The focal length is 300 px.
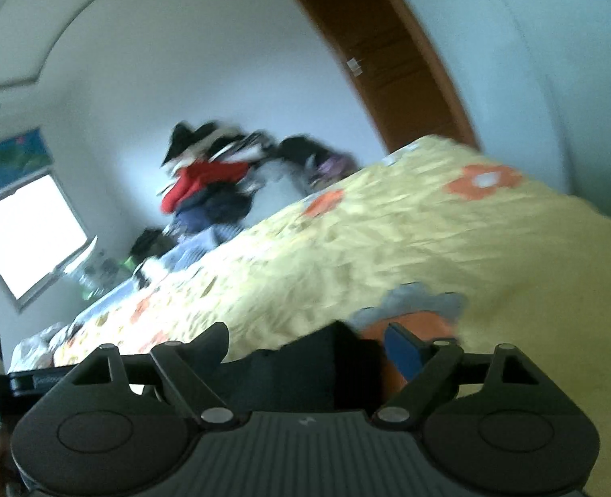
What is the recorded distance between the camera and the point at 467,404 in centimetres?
5.3

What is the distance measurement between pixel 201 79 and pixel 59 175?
181.3cm

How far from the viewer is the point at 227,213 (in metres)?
1.946

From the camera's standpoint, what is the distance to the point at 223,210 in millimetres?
1930

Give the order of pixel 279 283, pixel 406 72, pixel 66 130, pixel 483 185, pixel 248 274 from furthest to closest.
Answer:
pixel 66 130 → pixel 406 72 → pixel 248 274 → pixel 279 283 → pixel 483 185

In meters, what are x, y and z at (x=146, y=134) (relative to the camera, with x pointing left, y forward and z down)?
(1.526, 2.453, -1.101)

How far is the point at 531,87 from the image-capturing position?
0.526 meters

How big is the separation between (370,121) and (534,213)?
2297mm

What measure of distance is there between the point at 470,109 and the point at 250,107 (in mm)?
1803

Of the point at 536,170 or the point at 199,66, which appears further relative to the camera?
the point at 199,66

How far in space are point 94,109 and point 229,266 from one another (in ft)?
10.039

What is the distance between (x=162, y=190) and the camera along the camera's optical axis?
230.6 centimetres

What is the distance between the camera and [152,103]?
90.89 inches

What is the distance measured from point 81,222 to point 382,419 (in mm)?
3298

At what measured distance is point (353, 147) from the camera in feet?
7.815

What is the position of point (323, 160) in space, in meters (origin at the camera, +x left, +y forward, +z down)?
(-0.138, 2.245, -0.677)

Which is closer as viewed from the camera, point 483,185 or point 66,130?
point 483,185

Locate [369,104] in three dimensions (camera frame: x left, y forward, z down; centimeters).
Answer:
(-51.1, 217.3, -115.4)

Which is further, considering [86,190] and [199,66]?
[86,190]

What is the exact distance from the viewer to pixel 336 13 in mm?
1850

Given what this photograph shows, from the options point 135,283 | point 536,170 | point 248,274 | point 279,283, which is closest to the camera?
point 279,283

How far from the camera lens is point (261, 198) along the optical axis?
6.715 ft

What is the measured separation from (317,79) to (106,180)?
7.949 feet
